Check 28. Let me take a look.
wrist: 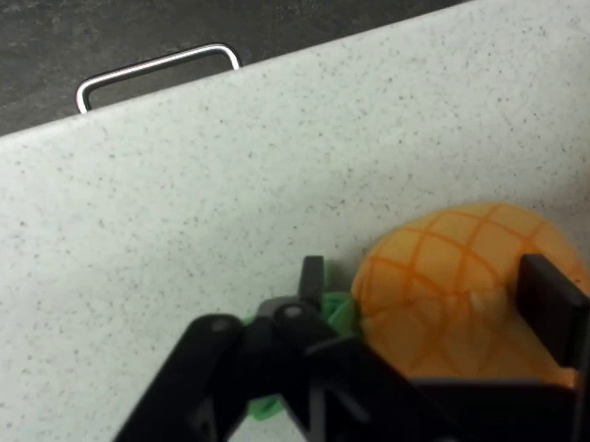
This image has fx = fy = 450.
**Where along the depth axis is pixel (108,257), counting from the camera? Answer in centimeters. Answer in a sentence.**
From the viewpoint of this photo, pixel (108,257) is 20.7 centimetres away.

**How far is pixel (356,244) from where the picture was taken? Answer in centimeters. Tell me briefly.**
The picture puts pixel (356,244) at a depth of 21.7 centimetres.

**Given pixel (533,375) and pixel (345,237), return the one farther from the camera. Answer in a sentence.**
Of pixel (533,375) and pixel (345,237), the more remote from the camera is pixel (345,237).

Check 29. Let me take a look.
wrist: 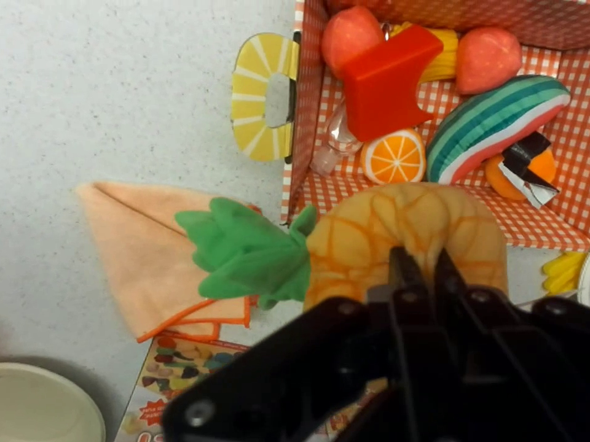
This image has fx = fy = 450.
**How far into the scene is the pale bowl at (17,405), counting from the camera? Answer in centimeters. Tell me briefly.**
The depth of the pale bowl at (17,405) is 47.2 centimetres.

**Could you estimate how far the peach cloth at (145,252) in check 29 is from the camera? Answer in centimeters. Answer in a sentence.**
In camera coordinates, the peach cloth at (145,252) in check 29 has a depth of 40.2 centimetres.

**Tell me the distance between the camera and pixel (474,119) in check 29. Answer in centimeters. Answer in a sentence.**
The distance from the camera to pixel (474,119) in check 29 is 35.3 centimetres.

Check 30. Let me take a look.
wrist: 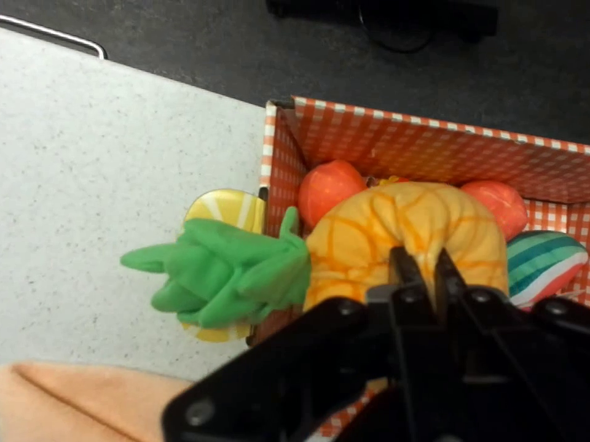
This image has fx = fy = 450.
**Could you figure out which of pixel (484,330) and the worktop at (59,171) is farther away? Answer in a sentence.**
For pixel (484,330) versus the worktop at (59,171), the deeper object is the worktop at (59,171).

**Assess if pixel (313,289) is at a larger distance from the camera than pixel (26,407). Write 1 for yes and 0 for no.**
0

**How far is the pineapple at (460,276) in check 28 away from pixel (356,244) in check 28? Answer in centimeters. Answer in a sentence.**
The Euclidean distance from the pineapple at (460,276) in check 28 to pixel (356,244) in check 28 measures 6.4 centimetres.

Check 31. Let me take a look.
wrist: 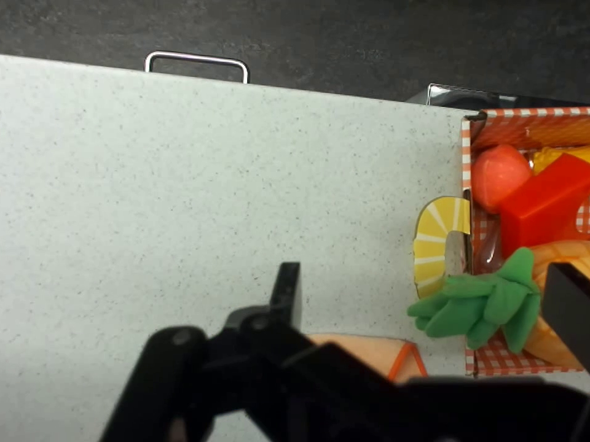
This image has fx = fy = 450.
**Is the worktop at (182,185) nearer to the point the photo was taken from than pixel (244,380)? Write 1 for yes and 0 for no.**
0

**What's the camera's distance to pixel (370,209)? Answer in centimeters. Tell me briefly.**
The depth of pixel (370,209) is 38.5 centimetres.

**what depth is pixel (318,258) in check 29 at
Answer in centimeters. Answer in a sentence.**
Along the camera's viewing axis, pixel (318,258) in check 29 is 17.7 centimetres out.

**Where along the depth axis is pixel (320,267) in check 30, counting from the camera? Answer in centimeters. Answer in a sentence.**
As far as I can tell, pixel (320,267) in check 30 is 17.9 centimetres from the camera.

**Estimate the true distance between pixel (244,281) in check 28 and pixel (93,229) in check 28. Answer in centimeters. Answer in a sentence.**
The real-world distance between pixel (244,281) in check 28 and pixel (93,229) in check 28 is approximately 6.9 centimetres.

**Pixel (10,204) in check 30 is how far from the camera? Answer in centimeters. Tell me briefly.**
The depth of pixel (10,204) in check 30 is 32.7 centimetres.

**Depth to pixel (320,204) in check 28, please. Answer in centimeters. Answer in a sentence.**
Along the camera's viewing axis, pixel (320,204) in check 28 is 21.2 centimetres out.

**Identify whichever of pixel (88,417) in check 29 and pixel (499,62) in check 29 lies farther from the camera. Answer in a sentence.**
Seen from the camera, of pixel (88,417) in check 29 and pixel (499,62) in check 29 the further one is pixel (88,417) in check 29.

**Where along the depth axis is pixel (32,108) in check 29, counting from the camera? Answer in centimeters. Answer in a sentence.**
The picture puts pixel (32,108) in check 29 at a depth of 38.1 centimetres.

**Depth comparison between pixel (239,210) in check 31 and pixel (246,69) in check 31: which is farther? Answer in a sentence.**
Comparing pixel (246,69) in check 31 and pixel (239,210) in check 31, the more distant object is pixel (246,69) in check 31.

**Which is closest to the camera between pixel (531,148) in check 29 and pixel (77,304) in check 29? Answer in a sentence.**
For pixel (531,148) in check 29 versus pixel (77,304) in check 29, closer to the camera is pixel (531,148) in check 29.

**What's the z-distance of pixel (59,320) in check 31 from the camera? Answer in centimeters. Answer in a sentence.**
Looking through the camera, pixel (59,320) in check 31 is about 41.1 centimetres away.

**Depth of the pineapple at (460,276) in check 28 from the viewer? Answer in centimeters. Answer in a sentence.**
The estimated depth of the pineapple at (460,276) in check 28 from the camera is 16.2 centimetres.

